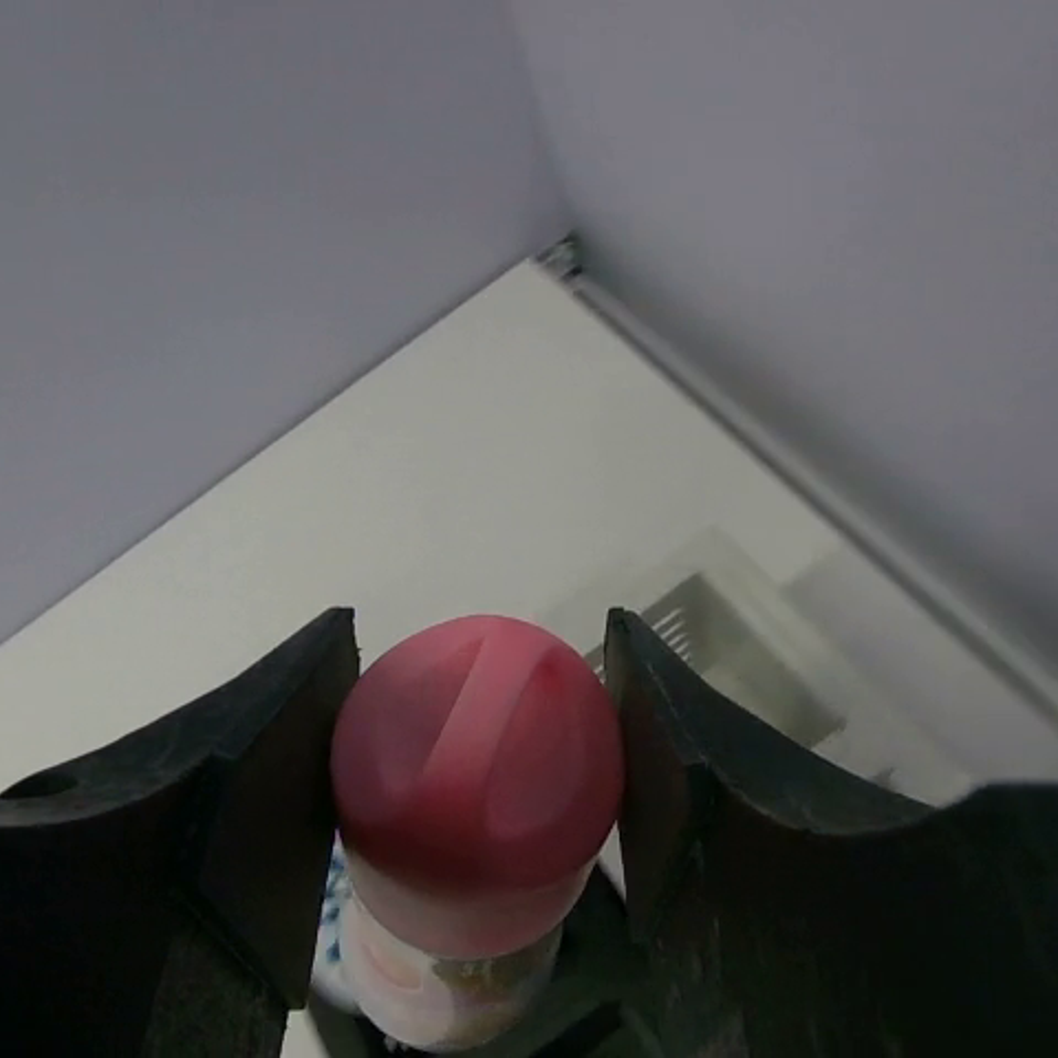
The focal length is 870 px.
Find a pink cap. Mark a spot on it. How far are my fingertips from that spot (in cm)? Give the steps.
Where the fingertips would meet: at (479, 634), depth ≈ 14.9 cm
Pink cap: at (477, 743), depth ≈ 10.9 cm
Ahead = object depth − fingertip depth = 10.9 − 14.9 = -4.0 cm
Right of the fingertips ≈ 0.1 cm
Down from the fingertips ≈ 0.9 cm
Straight-line distance = √(ahead² + right² + down²) = √((-4.0)² + 0.1² + 0.9²) = 4.1 cm
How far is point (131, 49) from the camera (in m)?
0.375
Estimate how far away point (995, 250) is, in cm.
29.2
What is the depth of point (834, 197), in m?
0.343
